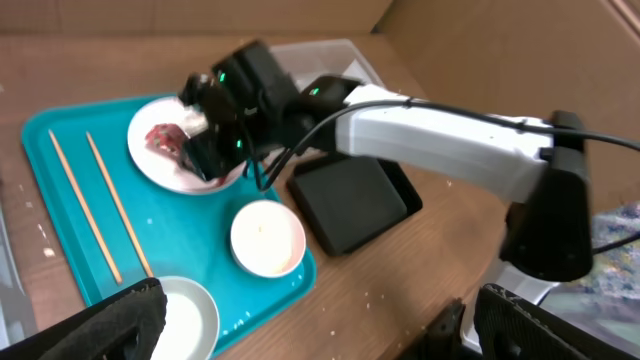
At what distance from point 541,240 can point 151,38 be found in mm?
702

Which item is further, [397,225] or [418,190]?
[418,190]

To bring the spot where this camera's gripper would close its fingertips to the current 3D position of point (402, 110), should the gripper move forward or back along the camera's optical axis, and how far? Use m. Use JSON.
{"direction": "forward", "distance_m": 0.212}

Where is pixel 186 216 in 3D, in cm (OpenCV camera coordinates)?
(-20.5, 5.5, 49.4)

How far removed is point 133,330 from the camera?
3.15 inches

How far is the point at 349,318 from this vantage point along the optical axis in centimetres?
54.7

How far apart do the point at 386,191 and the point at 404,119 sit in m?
0.443

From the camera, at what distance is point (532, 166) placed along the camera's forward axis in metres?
0.261

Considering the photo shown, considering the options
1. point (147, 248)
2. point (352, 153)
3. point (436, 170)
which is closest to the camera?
point (436, 170)

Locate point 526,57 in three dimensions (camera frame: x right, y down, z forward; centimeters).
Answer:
(50.0, -30.0, 78.4)

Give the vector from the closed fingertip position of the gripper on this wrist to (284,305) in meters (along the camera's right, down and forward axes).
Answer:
(-0.055, 0.155, 0.396)

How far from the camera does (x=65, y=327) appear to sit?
6.3 centimetres

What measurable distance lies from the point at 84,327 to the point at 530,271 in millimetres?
347

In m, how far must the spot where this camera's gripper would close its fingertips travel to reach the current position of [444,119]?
0.245

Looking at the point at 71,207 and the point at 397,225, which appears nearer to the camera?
the point at 71,207

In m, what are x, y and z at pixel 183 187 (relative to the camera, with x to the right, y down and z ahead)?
(-0.214, 0.011, 0.504)

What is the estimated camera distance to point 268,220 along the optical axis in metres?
0.526

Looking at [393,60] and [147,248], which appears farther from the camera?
[393,60]

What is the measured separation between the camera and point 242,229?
0.511m

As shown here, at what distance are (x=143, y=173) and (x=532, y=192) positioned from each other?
49.9 cm

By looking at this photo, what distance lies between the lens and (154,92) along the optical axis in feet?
1.871

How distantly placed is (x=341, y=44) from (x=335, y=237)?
0.434 m

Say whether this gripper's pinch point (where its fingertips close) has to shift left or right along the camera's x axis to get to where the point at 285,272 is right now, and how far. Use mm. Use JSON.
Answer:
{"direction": "left", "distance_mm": 52}

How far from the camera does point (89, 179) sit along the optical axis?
0.453 metres

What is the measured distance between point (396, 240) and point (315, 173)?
0.722 feet

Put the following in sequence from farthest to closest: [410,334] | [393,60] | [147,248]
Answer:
[393,60] → [410,334] → [147,248]

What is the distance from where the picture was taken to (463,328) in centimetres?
44.7
